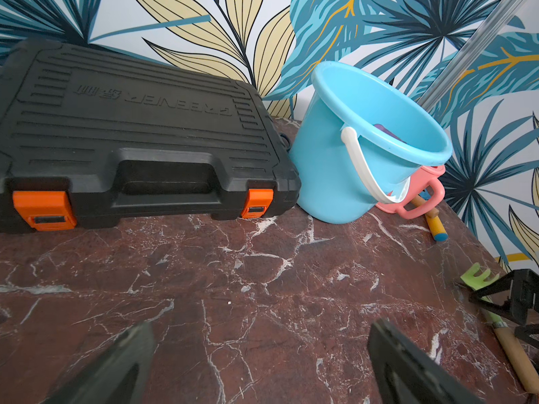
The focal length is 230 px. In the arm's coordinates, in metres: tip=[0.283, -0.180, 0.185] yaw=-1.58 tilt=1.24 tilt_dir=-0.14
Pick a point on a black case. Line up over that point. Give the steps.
Black case: at (150, 138)
Where the gripper would land: (193, 383)
Error right in the image ~ -0.108 m
Error up in the image ~ 0.213 m
Image right, in the arm's axes = (cos(yaw), sin(yaw)) = (cos(-1.58), sin(-1.58)) = (-0.009, -1.000)
Image up, in the arm's axes = (-sin(yaw), cos(yaw)) = (1.000, -0.009)
Move = error right * image right + error up * image up = -0.108 * (-0.009, -1.000) + 0.213 * (1.000, -0.009) = (0.214, 0.106) m
Goal = tip + move = (0.283, -0.180) + (0.214, 0.106) = (0.497, -0.074) m
Distance to move = sqrt(0.214**2 + 0.106**2) = 0.239 m
Lined up before the move (within 0.02 m)? 0.239 >= 0.02, so no
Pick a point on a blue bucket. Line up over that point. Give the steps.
Blue bucket: at (356, 163)
Where the gripper would land: (193, 383)
Error right in the image ~ 0.127 m
Error up in the image ~ 0.182 m
Image right, in the arm's axes = (cos(yaw), sin(yaw)) = (cos(-1.58), sin(-1.58)) = (-0.009, -1.000)
Image up, in the arm's axes = (-sin(yaw), cos(yaw)) = (1.000, -0.009)
Move = error right * image right + error up * image up = 0.127 * (-0.009, -1.000) + 0.182 * (1.000, -0.009) = (0.181, -0.129) m
Goal = tip + move = (0.283, -0.180) + (0.181, -0.129) = (0.464, -0.309) m
Distance to move = sqrt(0.181**2 + (-0.129)**2) = 0.222 m
Lined up before the move (within 0.02 m)? 0.222 >= 0.02, so no
